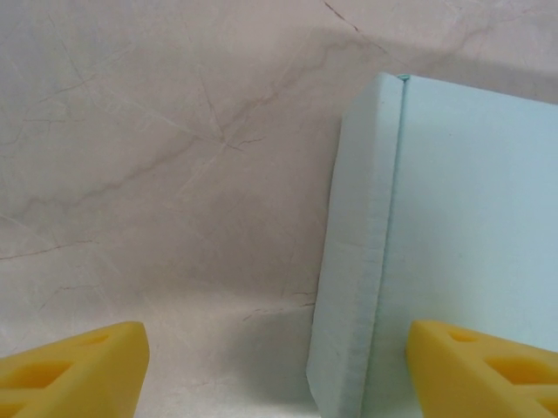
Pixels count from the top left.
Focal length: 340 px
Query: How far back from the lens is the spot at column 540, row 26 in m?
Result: 0.147
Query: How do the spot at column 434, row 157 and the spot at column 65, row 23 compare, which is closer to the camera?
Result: spot at column 434, row 157
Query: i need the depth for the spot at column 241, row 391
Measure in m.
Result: 0.127
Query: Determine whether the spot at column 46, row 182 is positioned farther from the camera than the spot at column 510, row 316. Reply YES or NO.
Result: YES
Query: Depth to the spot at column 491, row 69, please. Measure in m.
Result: 0.144
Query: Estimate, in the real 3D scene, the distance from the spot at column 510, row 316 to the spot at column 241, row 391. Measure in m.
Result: 0.093
